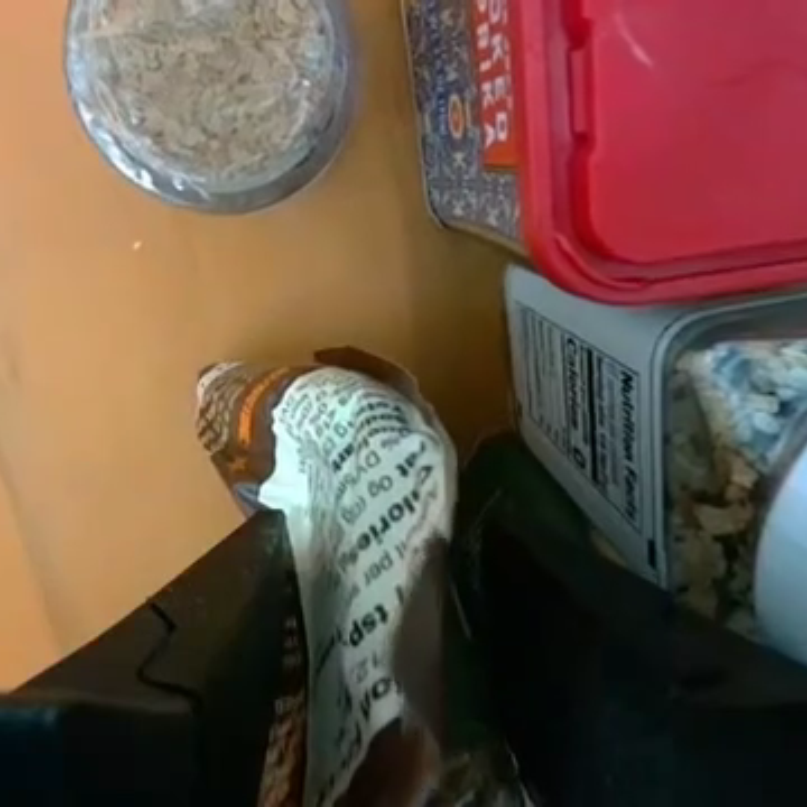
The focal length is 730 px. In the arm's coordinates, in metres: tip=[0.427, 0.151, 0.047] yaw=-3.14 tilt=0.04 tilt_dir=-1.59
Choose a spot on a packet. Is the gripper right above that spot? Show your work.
Packet: pixel (326, 440)
Spot straight below the gripper: (387, 536)
Gap right in the image ≈ -0.009 m
Gap up in the image ≈ 0.016 m
Image right, in the arm's axes = (cos(yaw), sin(yaw)) = (cos(-3.14), sin(-3.14)) = (-1.000, -0.002)
Image up, in the arm's axes = (-sin(yaw), cos(yaw)) = (0.002, -1.000)
Move = gap right × image right + gap up × image up = -0.009 × (-1.000, -0.002) + 0.016 × (0.002, -1.000) = (0.009, -0.016) m
New position = tip + move = (0.427, 0.151) + (0.009, -0.016) = (0.436, 0.135) m
Distance to move = √(0.009² + (-0.016)²) = 0.018 m
Lined up (within 0.02 m)? 0.018 < 0.02, so yes
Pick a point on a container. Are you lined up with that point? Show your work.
Container: pixel (700, 149)
Spot straight below the gripper: (387, 536)
Gap right in the image ≈ 0.027 m
Gap up in the image ≈ 0.054 m
Image right, in the arm's axes = (cos(yaw), sin(yaw)) = (cos(-3.14), sin(-3.14)) = (-1.000, -0.002)
Image up, in the arm's axes = (-sin(yaw), cos(yaw)) = (0.002, -1.000)
Move = gap right × image right + gap up × image up = 0.027 × (-1.000, -0.002) + 0.054 × (0.002, -1.000) = (-0.027, -0.054) m
New position = tip + move = (0.427, 0.151) + (-0.027, -0.054) = (0.400, 0.097) m
Distance to move = √((-0.027)² + (-0.054)²) = 0.060 m
Lined up (within 0.02 m)? 0.060 ≥ 0.02, so no
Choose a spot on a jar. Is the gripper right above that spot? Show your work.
Jar: pixel (211, 79)
Spot straight below the gripper: (387, 536)
Gap right in the image ≈ -0.032 m
Gap up in the image ≈ 0.070 m
Image right, in the arm's axes = (cos(yaw), sin(yaw)) = (cos(-3.14), sin(-3.14)) = (-1.000, -0.002)
Image up, in the arm's axes = (-sin(yaw), cos(yaw)) = (0.002, -1.000)
Move = gap right × image right + gap up × image up = -0.032 × (-1.000, -0.002) + 0.070 × (0.002, -1.000) = (0.032, -0.070) m
New position = tip + move = (0.427, 0.151) + (0.032, -0.070) = (0.459, 0.081) m
Distance to move = √(0.032² + (-0.070)²) = 0.077 m
Lined up (within 0.02 m)? 0.077 ≥ 0.02, so no
